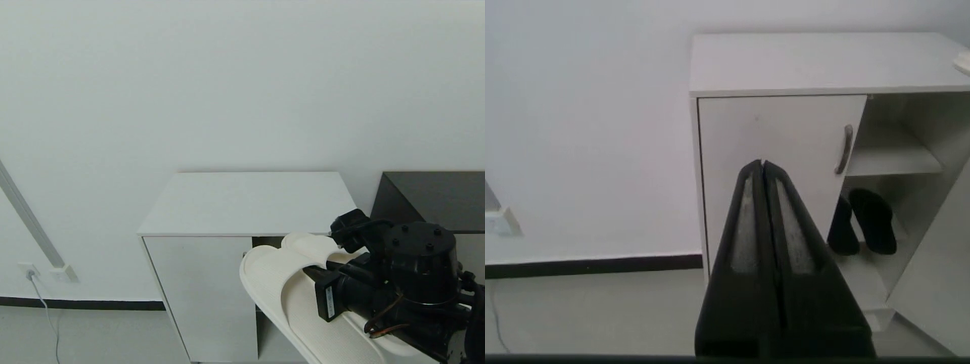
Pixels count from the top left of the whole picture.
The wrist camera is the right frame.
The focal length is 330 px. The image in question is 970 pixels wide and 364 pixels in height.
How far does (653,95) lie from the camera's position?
71.1cm

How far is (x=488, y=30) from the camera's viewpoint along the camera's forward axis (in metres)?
0.621

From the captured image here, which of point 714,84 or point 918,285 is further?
point 918,285

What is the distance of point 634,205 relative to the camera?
0.910 metres

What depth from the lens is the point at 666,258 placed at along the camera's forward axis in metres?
1.048

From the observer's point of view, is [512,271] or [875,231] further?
[512,271]

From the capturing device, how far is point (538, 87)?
2.262ft

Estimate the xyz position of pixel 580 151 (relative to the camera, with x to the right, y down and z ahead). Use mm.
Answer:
(-350, -73, 790)

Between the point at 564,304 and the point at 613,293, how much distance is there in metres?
0.147

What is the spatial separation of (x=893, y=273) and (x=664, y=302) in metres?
0.658

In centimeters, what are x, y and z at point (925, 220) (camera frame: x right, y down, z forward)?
(43.0, 8.5, 70.3)

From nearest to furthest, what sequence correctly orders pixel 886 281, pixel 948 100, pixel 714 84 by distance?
pixel 714 84
pixel 948 100
pixel 886 281

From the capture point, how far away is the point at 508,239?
0.965m

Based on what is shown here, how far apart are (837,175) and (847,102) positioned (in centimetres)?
13.0

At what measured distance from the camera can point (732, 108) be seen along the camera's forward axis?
43.8 cm

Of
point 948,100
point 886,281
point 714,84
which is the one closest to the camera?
point 714,84

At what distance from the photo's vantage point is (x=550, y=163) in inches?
31.79

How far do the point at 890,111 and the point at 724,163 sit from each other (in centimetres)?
50.5

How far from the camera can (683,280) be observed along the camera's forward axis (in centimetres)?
105.7

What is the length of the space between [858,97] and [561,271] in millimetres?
1014

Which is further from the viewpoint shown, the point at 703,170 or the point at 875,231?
the point at 875,231

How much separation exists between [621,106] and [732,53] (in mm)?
308

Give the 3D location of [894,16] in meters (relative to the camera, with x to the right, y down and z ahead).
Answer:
(0.331, -0.327, 0.644)
